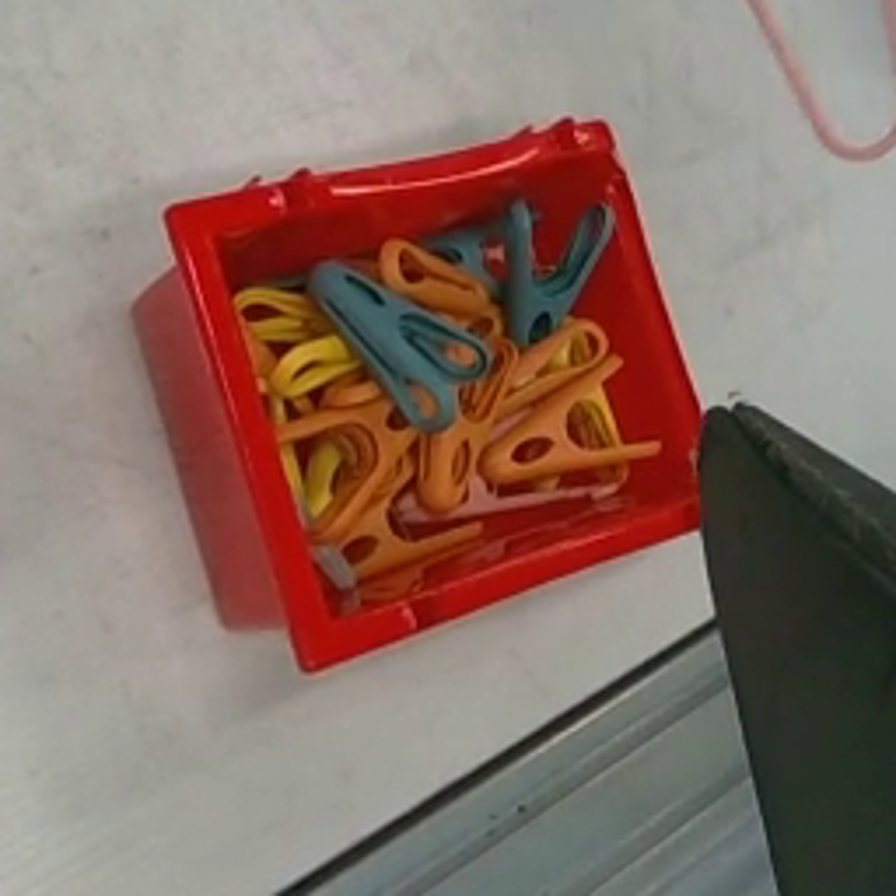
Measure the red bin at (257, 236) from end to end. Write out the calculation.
Actual size ≈ 16.2 cm
Edge pixels: (177, 458), (667, 313)
Size in the image = √((667 − 177)² + (458 − 313)²) = 511 px
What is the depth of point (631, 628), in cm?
45.7
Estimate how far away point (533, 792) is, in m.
0.43
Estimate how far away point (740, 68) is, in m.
0.54
